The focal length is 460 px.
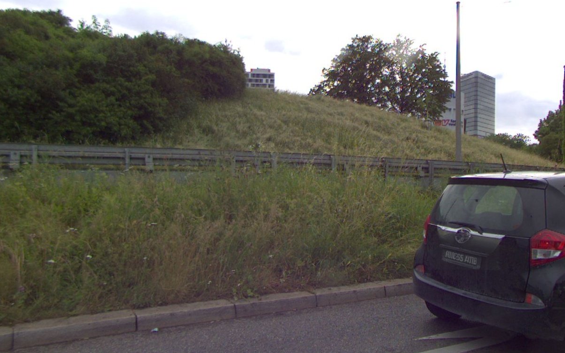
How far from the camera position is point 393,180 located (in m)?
8.35

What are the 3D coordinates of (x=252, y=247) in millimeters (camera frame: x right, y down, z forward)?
(-383, 876, 5938)

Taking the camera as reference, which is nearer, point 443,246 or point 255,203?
point 443,246

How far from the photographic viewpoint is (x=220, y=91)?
33.9 m

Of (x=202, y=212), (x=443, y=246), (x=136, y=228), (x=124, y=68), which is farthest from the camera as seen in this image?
(x=124, y=68)

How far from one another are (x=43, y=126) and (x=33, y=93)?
76.8 inches

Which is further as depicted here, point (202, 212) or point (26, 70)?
point (26, 70)

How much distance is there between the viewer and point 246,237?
6.09 m

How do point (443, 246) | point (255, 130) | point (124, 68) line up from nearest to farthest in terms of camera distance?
point (443, 246), point (124, 68), point (255, 130)

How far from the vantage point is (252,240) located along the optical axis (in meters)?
5.90

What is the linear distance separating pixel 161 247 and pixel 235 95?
99.3 feet

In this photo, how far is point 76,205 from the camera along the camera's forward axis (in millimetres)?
6297

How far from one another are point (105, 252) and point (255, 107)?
27.5 metres

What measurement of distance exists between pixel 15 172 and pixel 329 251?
4.33 meters

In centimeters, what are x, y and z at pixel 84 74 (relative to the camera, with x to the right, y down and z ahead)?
(-954, -472, 2273)

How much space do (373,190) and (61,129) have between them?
17.7 meters

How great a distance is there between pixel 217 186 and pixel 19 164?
2799 mm

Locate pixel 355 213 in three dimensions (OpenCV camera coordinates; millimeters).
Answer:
(1163, 566, 7286)

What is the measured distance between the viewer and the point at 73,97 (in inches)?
842

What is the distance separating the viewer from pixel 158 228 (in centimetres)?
595

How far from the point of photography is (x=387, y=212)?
741 centimetres

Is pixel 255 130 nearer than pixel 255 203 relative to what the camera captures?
No

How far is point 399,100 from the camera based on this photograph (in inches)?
2043
